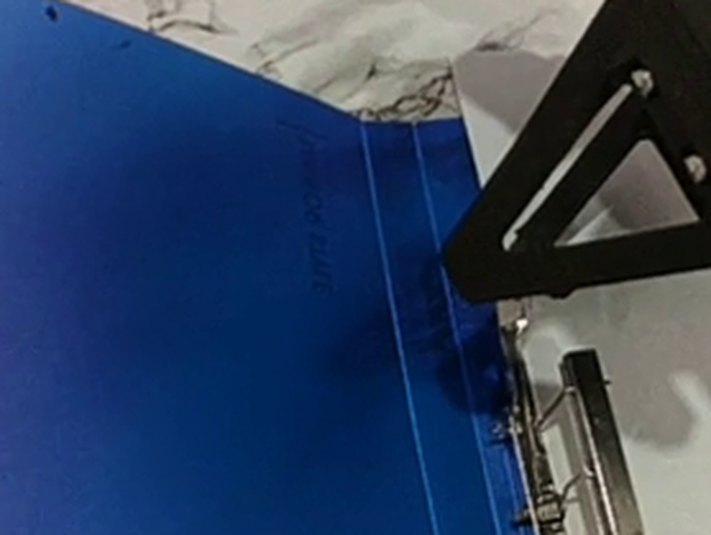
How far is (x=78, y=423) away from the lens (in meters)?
0.241

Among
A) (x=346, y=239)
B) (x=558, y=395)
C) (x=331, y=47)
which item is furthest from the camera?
(x=331, y=47)

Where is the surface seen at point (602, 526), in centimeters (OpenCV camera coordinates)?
(6.7, 7.2, 22.6)

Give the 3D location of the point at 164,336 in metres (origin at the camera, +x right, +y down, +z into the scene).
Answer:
(-0.057, 0.020, 0.254)

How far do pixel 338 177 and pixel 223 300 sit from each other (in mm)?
56

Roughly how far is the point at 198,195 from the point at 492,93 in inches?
4.40

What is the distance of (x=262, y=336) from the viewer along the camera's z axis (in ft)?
0.840

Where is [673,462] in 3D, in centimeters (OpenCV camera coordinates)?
(9.4, 5.8, 24.2)

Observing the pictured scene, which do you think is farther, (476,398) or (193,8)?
(193,8)

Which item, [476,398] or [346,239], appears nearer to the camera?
[476,398]

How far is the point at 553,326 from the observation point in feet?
0.859

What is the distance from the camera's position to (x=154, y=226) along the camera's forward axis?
270 millimetres

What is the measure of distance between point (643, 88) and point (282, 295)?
0.130 m

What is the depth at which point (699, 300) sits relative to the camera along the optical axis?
10.56 inches

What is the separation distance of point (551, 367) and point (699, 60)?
119 millimetres

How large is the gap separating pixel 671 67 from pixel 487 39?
162mm

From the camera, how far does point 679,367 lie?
25.7 cm

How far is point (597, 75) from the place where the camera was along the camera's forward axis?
175 mm

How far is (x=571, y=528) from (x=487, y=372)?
2.07 inches

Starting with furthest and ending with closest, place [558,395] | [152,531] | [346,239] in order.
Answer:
[346,239] > [558,395] > [152,531]

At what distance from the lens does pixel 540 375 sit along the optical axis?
0.834 feet

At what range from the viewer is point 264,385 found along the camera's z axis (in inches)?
9.83

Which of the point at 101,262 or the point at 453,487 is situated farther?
the point at 101,262
